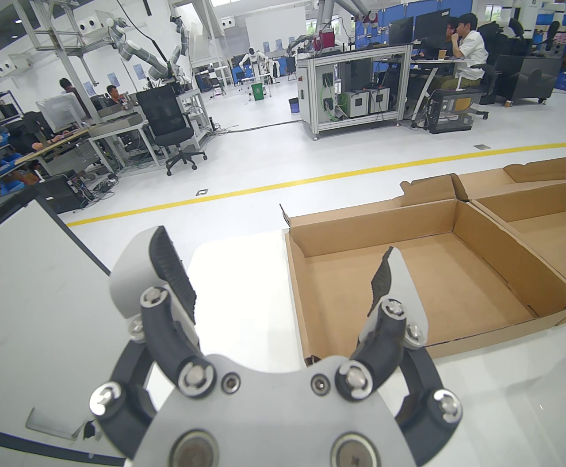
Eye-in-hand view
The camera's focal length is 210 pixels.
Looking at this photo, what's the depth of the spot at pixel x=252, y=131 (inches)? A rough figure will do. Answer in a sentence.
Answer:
The spot at pixel x=252, y=131 has a depth from the camera of 154 in.
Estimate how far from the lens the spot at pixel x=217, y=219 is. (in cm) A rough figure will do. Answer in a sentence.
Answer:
In this image, the depth of the spot at pixel x=217, y=219 is roughly 192 cm.
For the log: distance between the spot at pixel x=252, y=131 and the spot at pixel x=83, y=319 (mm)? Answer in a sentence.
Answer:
The segment joining the spot at pixel x=252, y=131 and the spot at pixel x=83, y=319 has a length of 4088 mm.
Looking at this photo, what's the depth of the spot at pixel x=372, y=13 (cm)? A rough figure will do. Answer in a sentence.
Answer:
The range from the camera to the spot at pixel x=372, y=13 is 243 cm.
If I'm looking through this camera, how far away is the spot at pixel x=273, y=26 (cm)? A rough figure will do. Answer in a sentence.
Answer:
The spot at pixel x=273, y=26 appears at a camera distance of 470 cm.
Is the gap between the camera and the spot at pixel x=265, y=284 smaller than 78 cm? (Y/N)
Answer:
Y.
